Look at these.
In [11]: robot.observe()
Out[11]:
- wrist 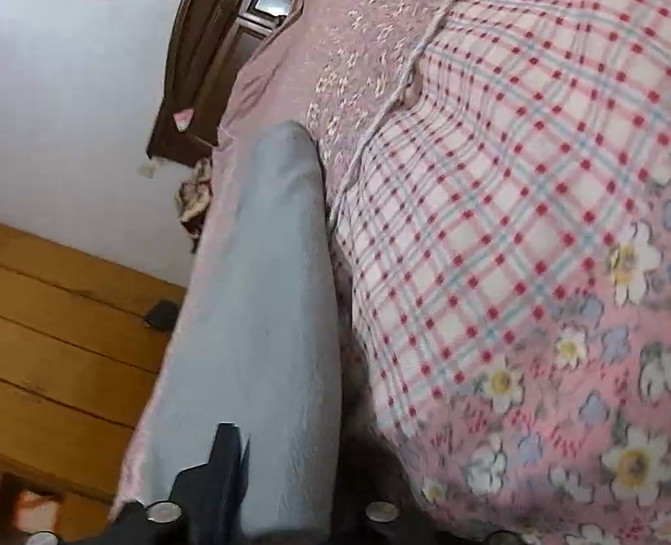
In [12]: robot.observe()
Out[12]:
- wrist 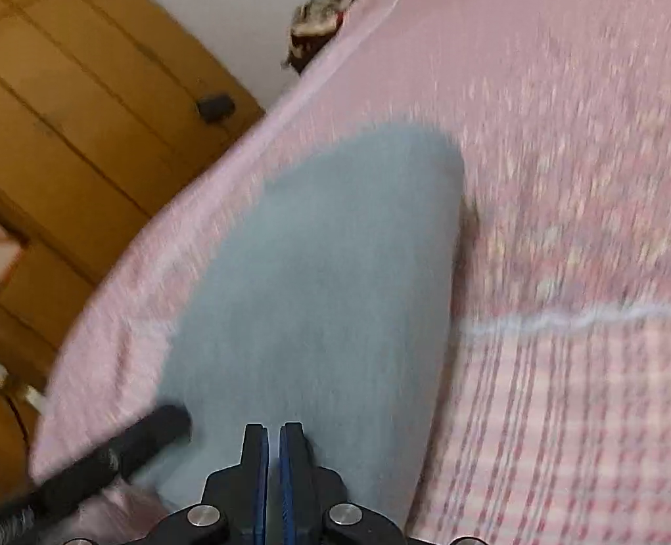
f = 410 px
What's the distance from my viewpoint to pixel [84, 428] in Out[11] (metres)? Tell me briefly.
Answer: 1.8m.
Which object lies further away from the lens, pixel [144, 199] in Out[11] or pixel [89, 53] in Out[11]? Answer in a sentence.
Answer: The farther one is pixel [144, 199] in Out[11].
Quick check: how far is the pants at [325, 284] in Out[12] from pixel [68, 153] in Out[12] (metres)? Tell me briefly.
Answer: Just about 2.1m.
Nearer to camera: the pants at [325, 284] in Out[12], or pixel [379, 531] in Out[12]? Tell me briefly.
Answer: Should be pixel [379, 531] in Out[12].
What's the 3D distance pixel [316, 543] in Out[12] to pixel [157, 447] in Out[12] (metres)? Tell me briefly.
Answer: roughly 0.1m
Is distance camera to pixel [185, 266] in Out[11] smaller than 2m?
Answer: No
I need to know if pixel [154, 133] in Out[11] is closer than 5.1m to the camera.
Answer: Yes
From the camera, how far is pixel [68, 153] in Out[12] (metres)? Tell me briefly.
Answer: Approximately 1.7m.
